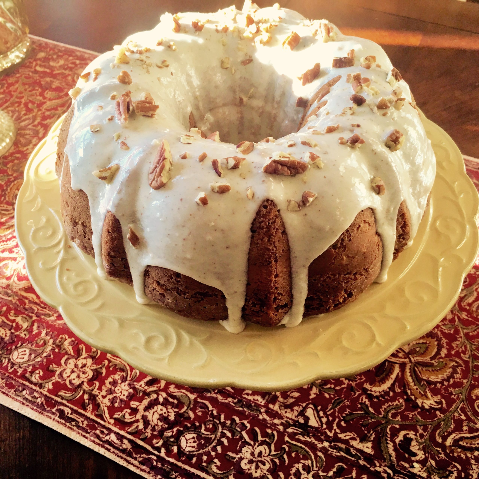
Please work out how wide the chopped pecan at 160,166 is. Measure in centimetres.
about 1.2 centimetres
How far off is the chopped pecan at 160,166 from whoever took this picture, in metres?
about 0.400 metres
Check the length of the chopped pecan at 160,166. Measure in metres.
about 0.030 metres
